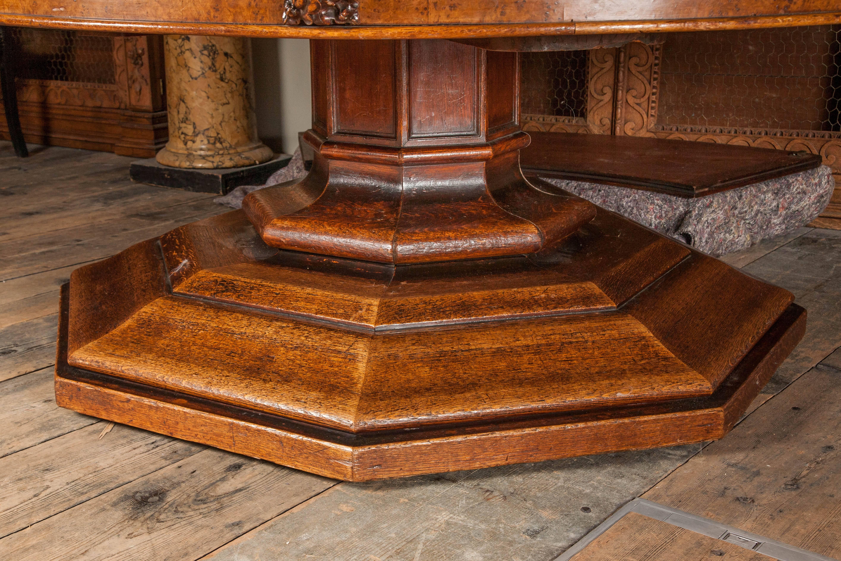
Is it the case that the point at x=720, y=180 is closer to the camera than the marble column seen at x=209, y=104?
Yes.

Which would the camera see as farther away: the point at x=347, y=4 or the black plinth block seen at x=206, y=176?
The black plinth block seen at x=206, y=176.

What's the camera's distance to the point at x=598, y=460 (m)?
1.59 meters.

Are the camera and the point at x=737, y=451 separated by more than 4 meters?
No.

